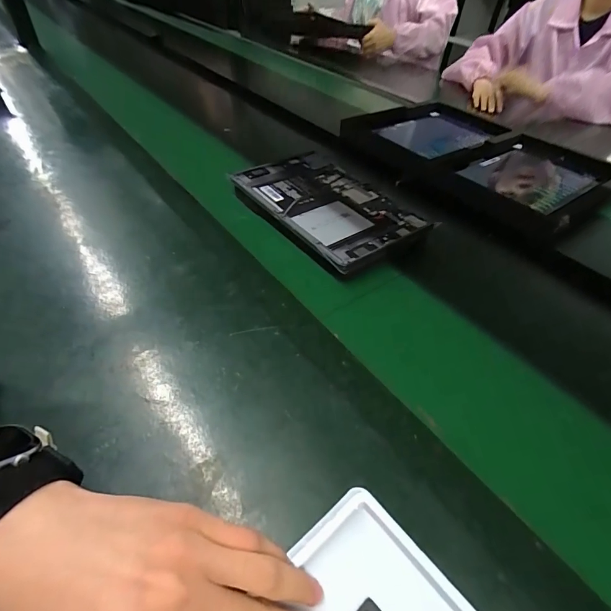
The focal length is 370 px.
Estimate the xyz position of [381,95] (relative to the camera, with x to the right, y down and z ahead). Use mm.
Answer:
(211, -582, 1019)

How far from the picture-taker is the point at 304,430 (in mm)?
293

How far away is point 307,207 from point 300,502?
359 millimetres

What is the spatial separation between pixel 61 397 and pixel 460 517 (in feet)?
1.079

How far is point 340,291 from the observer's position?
43.0cm

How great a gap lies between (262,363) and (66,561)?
19.4 cm

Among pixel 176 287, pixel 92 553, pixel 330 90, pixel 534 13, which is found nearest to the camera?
pixel 92 553

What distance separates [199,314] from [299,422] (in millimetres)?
153

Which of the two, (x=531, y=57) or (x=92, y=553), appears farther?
(x=531, y=57)

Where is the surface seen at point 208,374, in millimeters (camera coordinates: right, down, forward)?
(-87, 62, 327)

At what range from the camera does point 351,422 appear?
29.9 cm

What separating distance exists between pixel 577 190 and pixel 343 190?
1.307 ft

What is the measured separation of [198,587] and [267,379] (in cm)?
16.9

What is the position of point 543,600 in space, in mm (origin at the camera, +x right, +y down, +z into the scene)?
(145, 180, 225)

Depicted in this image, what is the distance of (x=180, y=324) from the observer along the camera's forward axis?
36.3 centimetres

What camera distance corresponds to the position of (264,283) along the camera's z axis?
1.330 ft

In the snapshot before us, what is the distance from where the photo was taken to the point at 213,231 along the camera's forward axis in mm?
467

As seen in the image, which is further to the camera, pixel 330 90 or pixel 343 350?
pixel 330 90

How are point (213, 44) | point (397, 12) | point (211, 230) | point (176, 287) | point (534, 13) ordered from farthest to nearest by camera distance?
point (397, 12)
point (213, 44)
point (534, 13)
point (211, 230)
point (176, 287)

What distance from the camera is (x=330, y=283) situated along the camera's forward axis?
43.7 cm

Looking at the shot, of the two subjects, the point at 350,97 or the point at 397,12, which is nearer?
the point at 350,97

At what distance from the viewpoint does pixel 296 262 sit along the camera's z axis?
0.458 metres

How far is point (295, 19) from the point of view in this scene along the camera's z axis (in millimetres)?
1611
